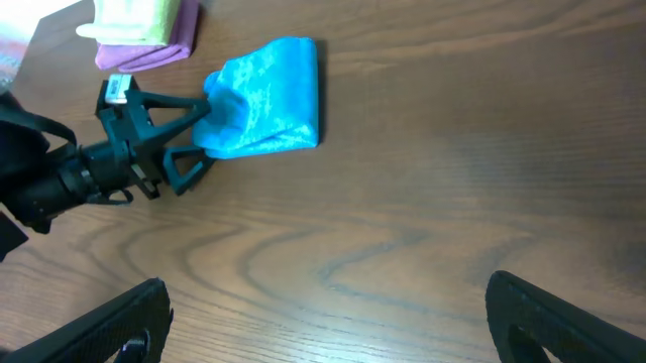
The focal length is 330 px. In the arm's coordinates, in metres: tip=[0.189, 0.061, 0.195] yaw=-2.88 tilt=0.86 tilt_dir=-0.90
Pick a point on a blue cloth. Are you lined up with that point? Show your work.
Blue cloth: at (260, 121)
Spot straight below the gripper: (424, 299)
Offset right in the image ≈ -0.148 m
Offset up in the image ≈ 0.181 m
Image right, in the arm's axes = (cos(yaw), sin(yaw)) = (cos(-2.88), sin(-2.88)) = (-0.966, -0.259)
Image up, in the arm's axes = (-sin(yaw), cos(yaw)) = (0.259, -0.966)
Move = offset right · image right + offset up · image up = -0.148 · (-0.966, -0.259) + 0.181 · (0.259, -0.966) = (0.190, -0.137) m
Goal = tip + move = (0.189, 0.061) + (0.190, -0.137) = (0.379, -0.076) m
Distance to move = √(0.190² + (-0.137)²) = 0.234 m
Lined up (within 0.02 m)? 0.234 ≥ 0.02, so no
